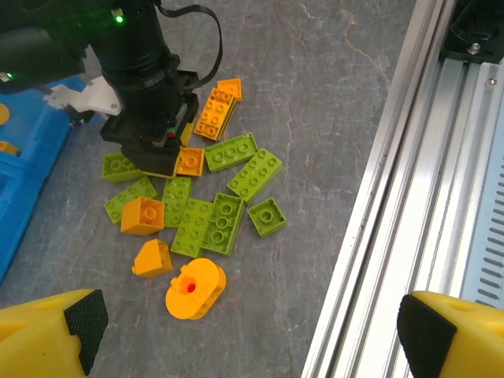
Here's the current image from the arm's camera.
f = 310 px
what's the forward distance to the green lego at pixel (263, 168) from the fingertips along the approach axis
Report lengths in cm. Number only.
26.3
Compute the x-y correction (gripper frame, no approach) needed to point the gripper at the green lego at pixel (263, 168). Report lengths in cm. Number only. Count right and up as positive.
[1.2, -6.2]
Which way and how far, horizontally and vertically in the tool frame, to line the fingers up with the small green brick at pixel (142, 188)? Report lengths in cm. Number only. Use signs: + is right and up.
[-13.6, -9.3]
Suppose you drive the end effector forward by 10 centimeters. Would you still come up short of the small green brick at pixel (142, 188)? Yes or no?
Yes
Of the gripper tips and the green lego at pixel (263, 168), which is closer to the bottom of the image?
The gripper tips
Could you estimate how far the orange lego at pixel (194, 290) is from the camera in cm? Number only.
30.5
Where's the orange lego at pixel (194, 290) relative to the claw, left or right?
left
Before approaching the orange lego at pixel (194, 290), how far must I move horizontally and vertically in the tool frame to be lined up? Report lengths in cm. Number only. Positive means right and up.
[-5.6, -15.1]
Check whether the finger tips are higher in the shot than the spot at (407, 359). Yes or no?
Yes
